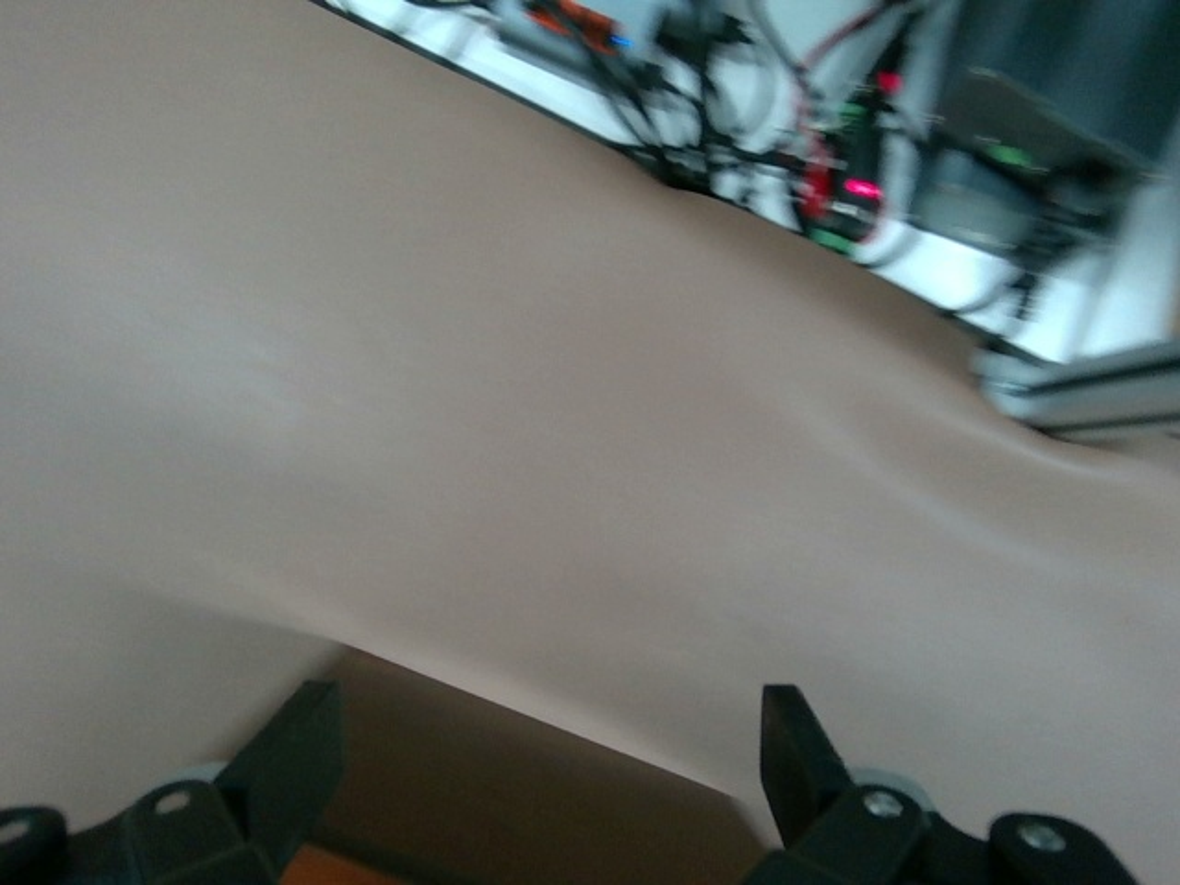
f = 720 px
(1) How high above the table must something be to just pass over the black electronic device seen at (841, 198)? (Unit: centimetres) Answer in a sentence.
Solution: Its top is 2.0 centimeters up.
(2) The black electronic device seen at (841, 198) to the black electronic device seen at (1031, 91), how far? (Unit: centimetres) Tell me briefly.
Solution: Best guess: 11.5 centimeters.
